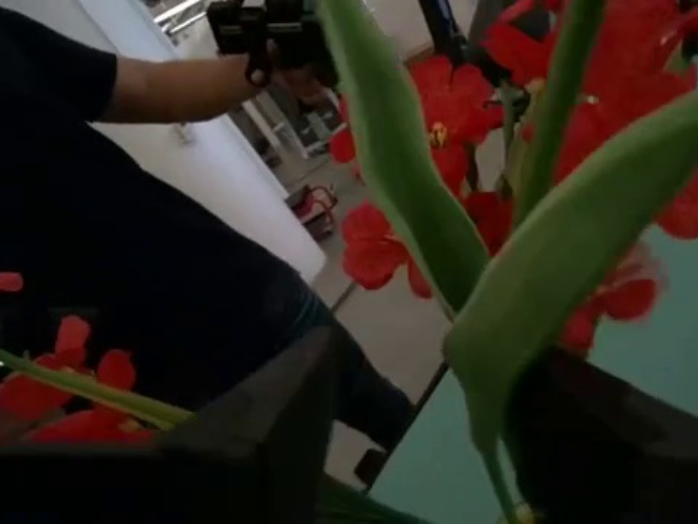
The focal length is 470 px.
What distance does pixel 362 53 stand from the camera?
95 mm

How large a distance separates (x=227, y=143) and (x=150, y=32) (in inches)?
29.47

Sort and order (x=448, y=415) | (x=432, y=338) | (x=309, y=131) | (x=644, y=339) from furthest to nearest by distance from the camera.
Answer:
(x=309, y=131)
(x=432, y=338)
(x=448, y=415)
(x=644, y=339)

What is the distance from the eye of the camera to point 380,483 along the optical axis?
0.391 m

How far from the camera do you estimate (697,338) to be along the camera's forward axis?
32.0 cm

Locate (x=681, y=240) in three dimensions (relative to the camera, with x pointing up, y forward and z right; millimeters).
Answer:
(19, 397, 293)

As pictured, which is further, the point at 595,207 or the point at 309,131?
the point at 309,131

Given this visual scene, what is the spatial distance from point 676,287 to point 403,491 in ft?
0.901

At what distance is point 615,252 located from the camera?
0.248 ft

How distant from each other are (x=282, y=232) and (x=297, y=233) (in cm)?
10.8

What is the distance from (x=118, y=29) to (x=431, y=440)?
302.4cm

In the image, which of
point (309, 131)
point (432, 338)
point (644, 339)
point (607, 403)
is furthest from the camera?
point (309, 131)

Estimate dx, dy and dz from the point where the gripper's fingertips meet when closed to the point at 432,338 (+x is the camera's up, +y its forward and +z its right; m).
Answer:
(-0.299, 1.848, 0.334)

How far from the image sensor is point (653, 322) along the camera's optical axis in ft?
1.159

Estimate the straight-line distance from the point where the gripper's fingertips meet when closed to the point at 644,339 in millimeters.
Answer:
318

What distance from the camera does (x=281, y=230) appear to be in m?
3.084

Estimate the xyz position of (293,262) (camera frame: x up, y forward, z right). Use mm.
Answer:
(-5, 3108, -359)

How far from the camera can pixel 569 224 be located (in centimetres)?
7.6

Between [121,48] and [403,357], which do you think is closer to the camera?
[403,357]

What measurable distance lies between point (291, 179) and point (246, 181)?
1.185 m

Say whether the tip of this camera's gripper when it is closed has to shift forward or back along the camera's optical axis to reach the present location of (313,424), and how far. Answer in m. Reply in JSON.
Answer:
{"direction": "back", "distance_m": 0.024}

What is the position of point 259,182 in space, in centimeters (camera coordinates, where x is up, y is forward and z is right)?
(50.1, 302.8, -56.1)

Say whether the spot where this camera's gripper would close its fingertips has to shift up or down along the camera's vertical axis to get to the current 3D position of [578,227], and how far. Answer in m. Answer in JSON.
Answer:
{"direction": "up", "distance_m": 0.025}

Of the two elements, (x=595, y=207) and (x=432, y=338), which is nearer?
(x=595, y=207)

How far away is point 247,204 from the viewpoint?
2.958 meters

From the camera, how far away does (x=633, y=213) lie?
0.073 m
